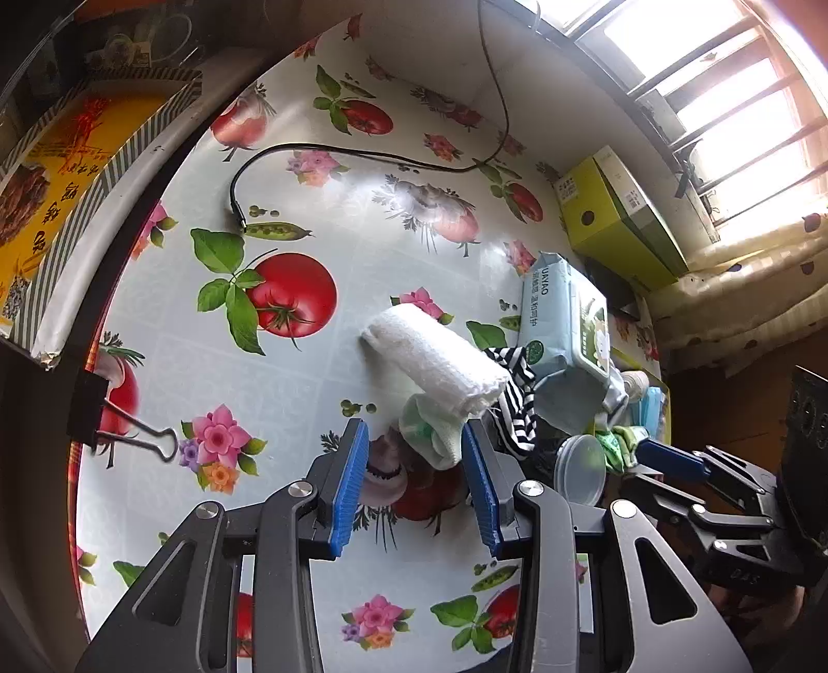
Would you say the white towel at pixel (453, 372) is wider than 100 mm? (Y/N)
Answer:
N
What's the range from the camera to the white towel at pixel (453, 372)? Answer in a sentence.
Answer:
The white towel at pixel (453, 372) appears at a camera distance of 7.6 in.
